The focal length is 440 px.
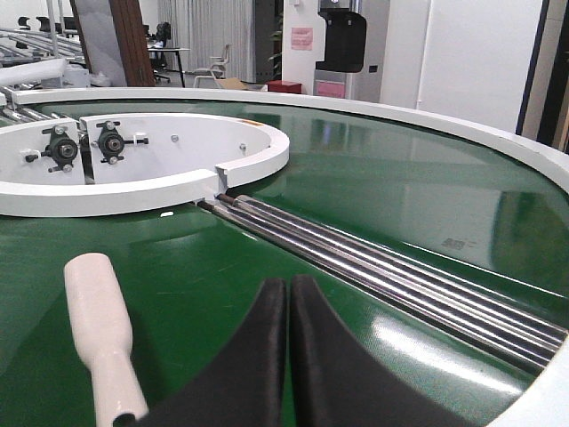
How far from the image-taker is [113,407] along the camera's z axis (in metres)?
0.25

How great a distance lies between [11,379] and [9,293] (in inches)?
5.71

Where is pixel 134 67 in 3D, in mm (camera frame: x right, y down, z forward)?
(-675, -587, 1993)

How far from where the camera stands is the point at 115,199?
0.60 m

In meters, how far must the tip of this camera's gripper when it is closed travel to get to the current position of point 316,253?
0.42

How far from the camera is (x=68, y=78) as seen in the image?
1866 millimetres

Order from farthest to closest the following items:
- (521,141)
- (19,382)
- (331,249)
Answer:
(521,141)
(331,249)
(19,382)

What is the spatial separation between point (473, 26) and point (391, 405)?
146.01 inches

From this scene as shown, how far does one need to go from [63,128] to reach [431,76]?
10.440ft

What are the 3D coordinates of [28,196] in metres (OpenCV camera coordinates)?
(-0.338, -0.001, 0.586)

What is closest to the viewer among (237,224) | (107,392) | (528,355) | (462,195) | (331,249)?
(107,392)

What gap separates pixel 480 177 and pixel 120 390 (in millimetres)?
774

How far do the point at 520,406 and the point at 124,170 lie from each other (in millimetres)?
1043

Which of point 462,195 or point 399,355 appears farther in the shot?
point 462,195

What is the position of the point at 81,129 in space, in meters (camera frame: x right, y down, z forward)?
(-0.480, -0.160, 1.044)

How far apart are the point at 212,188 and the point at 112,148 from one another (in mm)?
517

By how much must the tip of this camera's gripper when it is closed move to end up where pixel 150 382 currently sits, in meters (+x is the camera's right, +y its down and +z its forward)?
(-0.102, 0.112, 0.217)

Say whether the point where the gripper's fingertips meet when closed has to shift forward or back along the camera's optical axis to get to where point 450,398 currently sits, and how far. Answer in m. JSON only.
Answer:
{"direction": "forward", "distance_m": 0.210}

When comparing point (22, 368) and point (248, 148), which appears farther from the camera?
point (248, 148)

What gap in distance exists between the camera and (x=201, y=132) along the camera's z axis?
1.14 m

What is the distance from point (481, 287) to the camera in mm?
477

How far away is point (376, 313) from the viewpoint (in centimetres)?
42.5

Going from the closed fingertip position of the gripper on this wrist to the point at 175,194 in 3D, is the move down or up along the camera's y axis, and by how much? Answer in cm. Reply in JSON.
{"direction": "up", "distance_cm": 3.4}

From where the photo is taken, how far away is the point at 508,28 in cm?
311.3

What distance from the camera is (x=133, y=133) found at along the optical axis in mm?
1119

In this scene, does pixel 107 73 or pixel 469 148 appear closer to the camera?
pixel 469 148

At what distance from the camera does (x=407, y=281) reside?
1.577 feet
